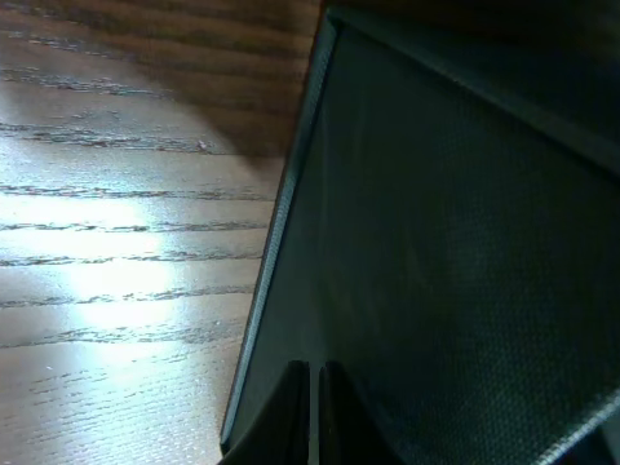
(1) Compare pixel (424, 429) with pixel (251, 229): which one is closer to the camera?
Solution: Pixel (424, 429).
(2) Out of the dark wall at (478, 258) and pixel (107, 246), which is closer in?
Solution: The dark wall at (478, 258).
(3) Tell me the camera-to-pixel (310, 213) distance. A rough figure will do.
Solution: About 10 cm.
